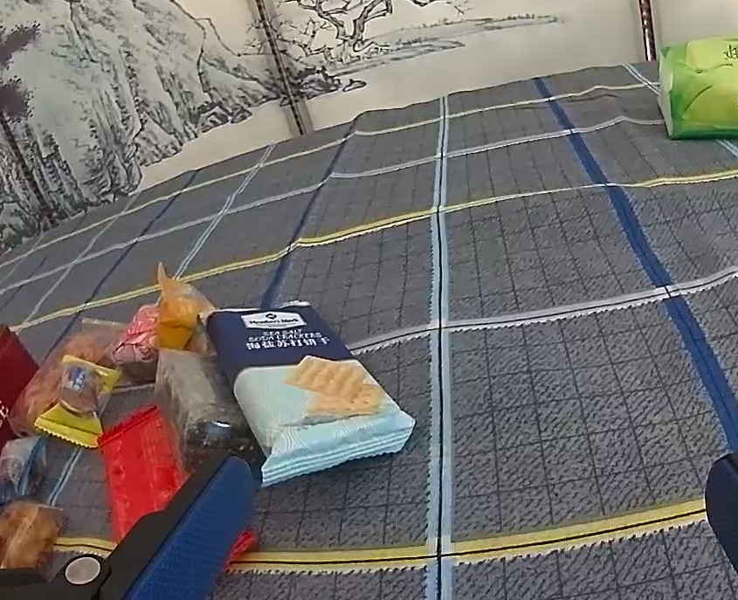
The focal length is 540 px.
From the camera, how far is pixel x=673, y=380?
17.4 centimeters

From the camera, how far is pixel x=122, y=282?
43.0 centimeters

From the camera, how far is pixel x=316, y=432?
17.6 centimeters

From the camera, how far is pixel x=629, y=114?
38.4 centimeters

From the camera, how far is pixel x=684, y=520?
13.0 centimeters

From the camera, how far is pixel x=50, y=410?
26.1 centimeters

